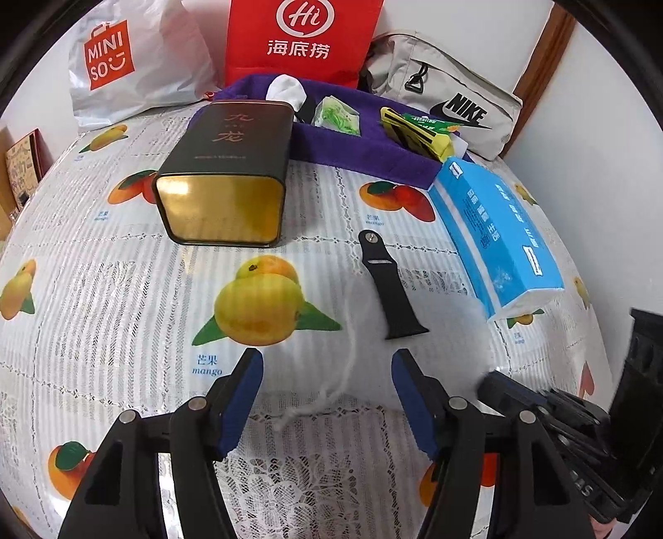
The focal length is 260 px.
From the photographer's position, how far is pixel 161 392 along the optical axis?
0.109m

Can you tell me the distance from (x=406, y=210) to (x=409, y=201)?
1.7 cm

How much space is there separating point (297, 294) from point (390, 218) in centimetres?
11.7

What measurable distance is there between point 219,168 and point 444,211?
0.694ft

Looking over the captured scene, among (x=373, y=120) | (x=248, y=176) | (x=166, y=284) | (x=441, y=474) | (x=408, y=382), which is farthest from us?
(x=373, y=120)

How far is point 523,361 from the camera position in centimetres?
17.2

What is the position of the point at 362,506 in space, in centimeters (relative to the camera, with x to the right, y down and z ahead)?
(1.9, 12.0, 10.0)

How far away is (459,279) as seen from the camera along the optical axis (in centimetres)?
20.1

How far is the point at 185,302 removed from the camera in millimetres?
139

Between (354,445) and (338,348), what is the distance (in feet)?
0.189

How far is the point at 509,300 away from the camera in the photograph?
0.513 ft

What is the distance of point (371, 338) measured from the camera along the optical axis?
0.507ft

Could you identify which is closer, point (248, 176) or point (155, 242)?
point (248, 176)

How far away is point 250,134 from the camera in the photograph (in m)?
0.136

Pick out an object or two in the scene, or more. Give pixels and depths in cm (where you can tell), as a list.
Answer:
- white sock (286, 89): 24.5 cm
- black watch strap (392, 285): 17.9 cm
- Nike bag (448, 95): 31.1 cm
- red paper bag (302, 37)
- white face mask (449, 345): 16.4 cm
- dark tea tin (226, 174): 11.6 cm

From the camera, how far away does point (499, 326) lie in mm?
185

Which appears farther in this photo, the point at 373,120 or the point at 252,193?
the point at 373,120

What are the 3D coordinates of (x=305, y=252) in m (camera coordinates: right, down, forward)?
(-0.016, -0.025, 0.178)
